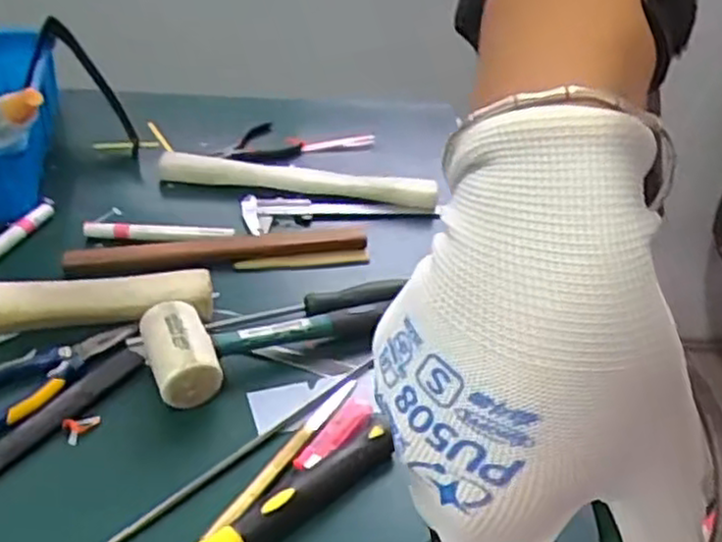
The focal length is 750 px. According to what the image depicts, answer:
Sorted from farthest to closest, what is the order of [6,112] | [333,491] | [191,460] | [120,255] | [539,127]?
[120,255] > [6,112] > [191,460] > [333,491] > [539,127]

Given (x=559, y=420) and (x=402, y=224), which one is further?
(x=402, y=224)

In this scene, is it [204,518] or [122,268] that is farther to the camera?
[122,268]

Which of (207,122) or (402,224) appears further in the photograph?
(207,122)

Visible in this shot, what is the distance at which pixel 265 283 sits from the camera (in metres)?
0.718

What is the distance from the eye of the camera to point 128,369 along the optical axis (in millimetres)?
588

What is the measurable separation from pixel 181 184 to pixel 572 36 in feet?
2.055

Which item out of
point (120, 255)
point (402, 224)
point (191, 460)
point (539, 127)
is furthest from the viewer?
point (402, 224)

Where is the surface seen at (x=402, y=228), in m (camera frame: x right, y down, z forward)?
(0.044, -0.045, 0.792)

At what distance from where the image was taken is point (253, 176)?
814 mm

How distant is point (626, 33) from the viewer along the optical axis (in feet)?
0.773

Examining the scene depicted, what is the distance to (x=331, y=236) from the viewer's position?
0.748 m

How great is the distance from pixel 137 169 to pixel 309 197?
0.668 feet

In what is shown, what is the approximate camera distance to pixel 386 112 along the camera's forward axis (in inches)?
39.58

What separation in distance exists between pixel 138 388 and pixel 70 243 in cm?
22.9

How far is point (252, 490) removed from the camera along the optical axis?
20.37 inches

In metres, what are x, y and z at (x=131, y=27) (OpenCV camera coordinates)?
(-0.299, -0.317, 0.984)

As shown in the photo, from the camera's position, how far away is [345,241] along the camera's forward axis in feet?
2.444

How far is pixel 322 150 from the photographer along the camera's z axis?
900mm

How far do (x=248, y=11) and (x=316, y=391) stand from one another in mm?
610

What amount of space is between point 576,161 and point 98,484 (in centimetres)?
44.7

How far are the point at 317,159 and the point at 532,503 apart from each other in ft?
2.453

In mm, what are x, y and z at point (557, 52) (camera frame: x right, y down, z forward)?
(65, -72, 249)
